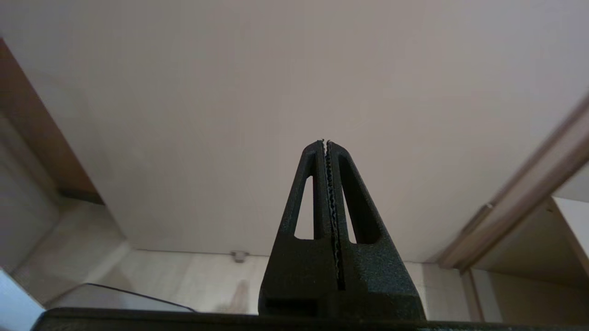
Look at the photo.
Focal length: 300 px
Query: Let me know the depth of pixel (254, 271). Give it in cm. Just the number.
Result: 84.4
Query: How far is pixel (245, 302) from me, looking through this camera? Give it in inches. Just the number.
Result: 31.4
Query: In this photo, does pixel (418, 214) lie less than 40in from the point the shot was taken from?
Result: yes
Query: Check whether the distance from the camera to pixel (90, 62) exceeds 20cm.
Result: yes
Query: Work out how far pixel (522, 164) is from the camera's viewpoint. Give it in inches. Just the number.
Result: 22.8
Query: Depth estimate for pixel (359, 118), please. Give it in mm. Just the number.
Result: 524
